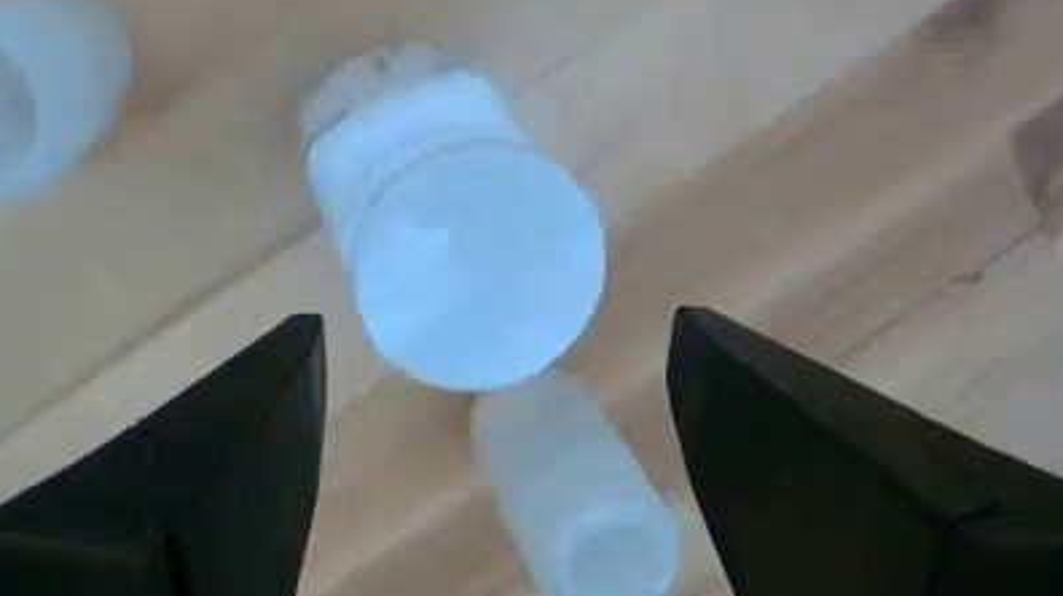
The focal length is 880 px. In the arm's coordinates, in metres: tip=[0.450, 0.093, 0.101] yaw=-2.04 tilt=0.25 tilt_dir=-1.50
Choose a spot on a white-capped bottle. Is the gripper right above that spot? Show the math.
White-capped bottle: pixel (457, 251)
Where the gripper would land: (454, 294)
Offset right in the picture ~ 0.001 m
Offset up in the picture ~ 0.007 m
Picture right, in the arm's axes = (cos(yaw), sin(yaw)) = (cos(-2.04), sin(-2.04)) = (-0.452, -0.892)
Picture up, in the arm's axes = (-sin(yaw), cos(yaw)) = (0.892, -0.452)
Move = offset right * picture right + offset up * picture up = 0.001 * (-0.452, -0.892) + 0.007 * (0.892, -0.452) = (0.006, -0.004) m
Target = tip + move = (0.450, 0.093) + (0.006, -0.004) = (0.456, 0.089) m
Distance to move = sqrt(0.006**2 + (-0.004)**2) = 0.007 m
Lined up (within 0.02 m)? 0.007 < 0.02, so yes
